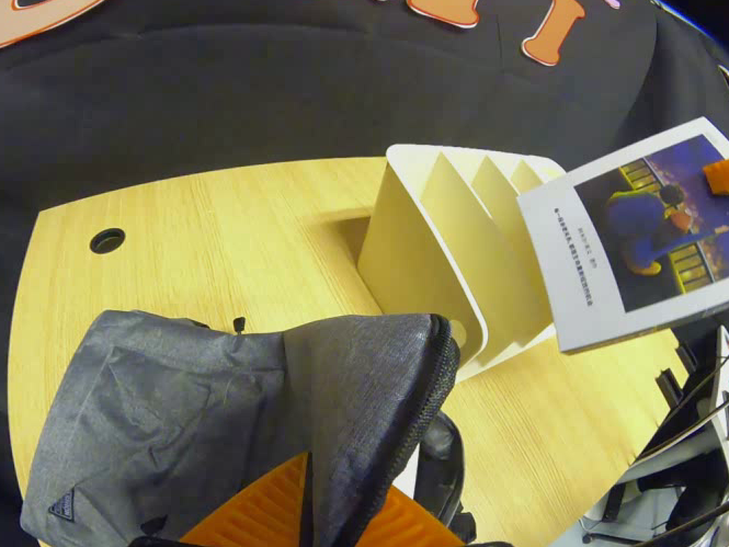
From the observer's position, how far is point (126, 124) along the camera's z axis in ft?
1.348

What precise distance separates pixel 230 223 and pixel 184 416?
351 mm

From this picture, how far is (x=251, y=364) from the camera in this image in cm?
32.1

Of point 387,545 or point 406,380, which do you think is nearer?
point 387,545

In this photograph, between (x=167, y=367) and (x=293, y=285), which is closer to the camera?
(x=167, y=367)

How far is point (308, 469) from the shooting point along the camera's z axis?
0.363ft

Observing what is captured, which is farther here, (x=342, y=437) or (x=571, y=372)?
(x=571, y=372)

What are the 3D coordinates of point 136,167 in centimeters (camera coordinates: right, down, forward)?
(-38.6, -22.9, 49.7)

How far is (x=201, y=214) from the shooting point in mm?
522

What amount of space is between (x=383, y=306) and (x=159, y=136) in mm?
473

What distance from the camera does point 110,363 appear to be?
0.280m

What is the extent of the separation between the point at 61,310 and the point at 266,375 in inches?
12.72

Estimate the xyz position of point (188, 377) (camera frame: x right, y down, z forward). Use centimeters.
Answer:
(-17.2, 11.3, 29.7)

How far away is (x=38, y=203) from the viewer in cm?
42.3

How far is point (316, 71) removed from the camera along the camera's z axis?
0.480 metres

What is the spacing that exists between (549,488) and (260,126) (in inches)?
30.58

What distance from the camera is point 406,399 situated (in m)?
0.107
